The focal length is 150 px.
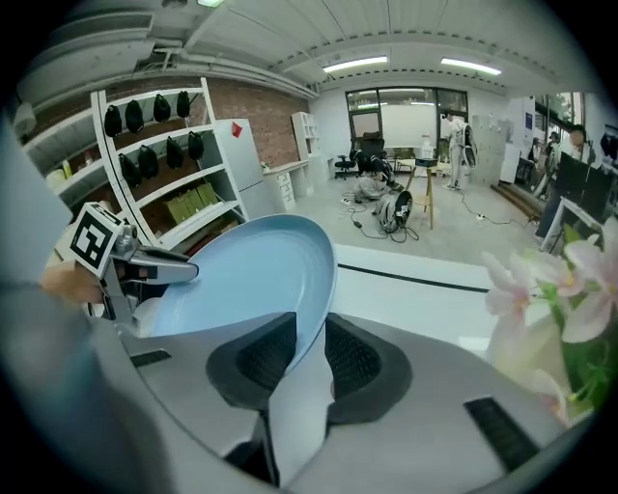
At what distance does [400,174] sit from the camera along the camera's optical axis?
3.60 metres

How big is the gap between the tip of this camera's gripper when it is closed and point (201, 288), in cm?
13.4

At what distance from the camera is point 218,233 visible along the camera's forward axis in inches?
63.38

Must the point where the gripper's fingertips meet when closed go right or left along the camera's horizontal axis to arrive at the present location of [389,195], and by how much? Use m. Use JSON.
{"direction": "right", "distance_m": 0.899}

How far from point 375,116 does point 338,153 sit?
1634 millimetres

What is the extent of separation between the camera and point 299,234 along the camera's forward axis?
0.17 m

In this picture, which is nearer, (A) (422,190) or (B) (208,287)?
(B) (208,287)

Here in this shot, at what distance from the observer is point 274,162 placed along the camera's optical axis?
9.453ft

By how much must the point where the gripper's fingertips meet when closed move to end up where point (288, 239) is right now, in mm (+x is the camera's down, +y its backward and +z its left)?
(-56, -65, 19)

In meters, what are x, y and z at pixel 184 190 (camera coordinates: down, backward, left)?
(-0.572, -1.272, 1.375)

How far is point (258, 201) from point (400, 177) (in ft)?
11.99

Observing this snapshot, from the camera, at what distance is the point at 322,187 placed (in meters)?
3.45

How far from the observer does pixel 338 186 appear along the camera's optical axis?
10.860ft

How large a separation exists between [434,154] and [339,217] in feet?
12.84

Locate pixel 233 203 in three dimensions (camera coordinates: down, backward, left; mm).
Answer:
(-442, -1502, 862)

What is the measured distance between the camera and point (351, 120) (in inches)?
139.72

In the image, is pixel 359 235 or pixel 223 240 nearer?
pixel 223 240

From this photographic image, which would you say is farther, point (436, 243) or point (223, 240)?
point (436, 243)

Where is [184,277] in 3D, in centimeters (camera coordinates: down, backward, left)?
(5.4, -18.4, 19.4)

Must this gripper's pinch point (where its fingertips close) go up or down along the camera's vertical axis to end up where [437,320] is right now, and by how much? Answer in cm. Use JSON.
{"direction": "down", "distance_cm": 3.3}

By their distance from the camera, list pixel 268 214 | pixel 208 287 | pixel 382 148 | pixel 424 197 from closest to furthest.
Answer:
pixel 208 287 → pixel 424 197 → pixel 268 214 → pixel 382 148

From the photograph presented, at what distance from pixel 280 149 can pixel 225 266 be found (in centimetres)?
356.4

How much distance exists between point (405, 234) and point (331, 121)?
4.31 meters

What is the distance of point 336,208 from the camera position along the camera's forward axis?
2281mm

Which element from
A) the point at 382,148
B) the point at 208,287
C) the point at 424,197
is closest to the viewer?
the point at 208,287

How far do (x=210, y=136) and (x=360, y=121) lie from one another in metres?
4.40

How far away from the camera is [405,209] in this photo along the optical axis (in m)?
1.48
